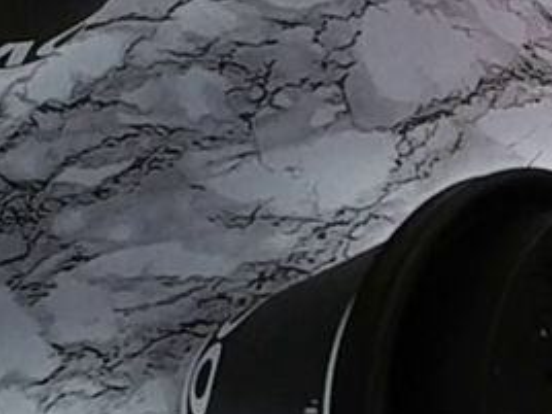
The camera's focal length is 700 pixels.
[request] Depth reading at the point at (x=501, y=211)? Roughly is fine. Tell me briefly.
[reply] 0.11 metres.
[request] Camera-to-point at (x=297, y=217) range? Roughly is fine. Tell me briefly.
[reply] Somewhere near 0.22 metres.
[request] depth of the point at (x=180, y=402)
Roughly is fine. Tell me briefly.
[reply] Depth: 0.19 metres.
